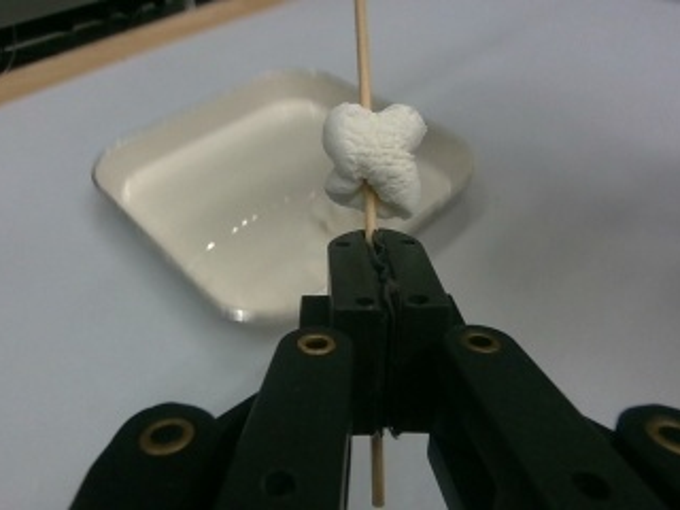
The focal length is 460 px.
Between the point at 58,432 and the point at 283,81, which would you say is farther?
the point at 283,81

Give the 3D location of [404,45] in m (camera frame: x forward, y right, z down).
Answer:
(0.357, 0.050, -0.162)

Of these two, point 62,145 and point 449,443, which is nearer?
point 449,443

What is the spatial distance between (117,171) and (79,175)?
32 millimetres

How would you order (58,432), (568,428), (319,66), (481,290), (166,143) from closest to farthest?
(568,428) → (58,432) → (481,290) → (166,143) → (319,66)

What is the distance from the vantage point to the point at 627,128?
281 millimetres

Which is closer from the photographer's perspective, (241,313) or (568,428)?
(568,428)

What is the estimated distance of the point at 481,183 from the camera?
246mm

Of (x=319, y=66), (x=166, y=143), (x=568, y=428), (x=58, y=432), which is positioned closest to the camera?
(x=568, y=428)

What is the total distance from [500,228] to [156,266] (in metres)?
0.162

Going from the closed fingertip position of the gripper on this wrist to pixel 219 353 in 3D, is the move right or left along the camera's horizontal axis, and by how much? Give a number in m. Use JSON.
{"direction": "left", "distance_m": 0.053}

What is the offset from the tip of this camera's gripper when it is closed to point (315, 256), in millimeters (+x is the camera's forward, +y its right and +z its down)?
(96, -18, -7)

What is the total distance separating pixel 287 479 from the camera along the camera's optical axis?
5.0cm

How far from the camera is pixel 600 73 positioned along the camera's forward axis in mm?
326

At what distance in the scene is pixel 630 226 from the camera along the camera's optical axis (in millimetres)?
225

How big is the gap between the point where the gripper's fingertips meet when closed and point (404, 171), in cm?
3.4

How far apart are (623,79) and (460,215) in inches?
7.57

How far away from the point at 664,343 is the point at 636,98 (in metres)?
0.194

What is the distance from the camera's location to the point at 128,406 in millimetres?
163

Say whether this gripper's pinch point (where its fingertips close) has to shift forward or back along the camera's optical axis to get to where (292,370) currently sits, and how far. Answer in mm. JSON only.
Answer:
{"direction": "back", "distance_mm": 47}

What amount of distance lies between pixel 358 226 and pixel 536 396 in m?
0.166

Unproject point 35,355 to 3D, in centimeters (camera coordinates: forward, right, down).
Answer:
(17.6, -12.0, 4.0)

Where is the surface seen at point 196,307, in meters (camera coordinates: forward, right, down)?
(0.193, -0.061, 0.022)

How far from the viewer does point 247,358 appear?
0.579 feet

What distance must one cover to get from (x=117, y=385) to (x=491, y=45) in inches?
13.56

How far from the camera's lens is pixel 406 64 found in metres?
0.336

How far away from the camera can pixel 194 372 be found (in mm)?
172
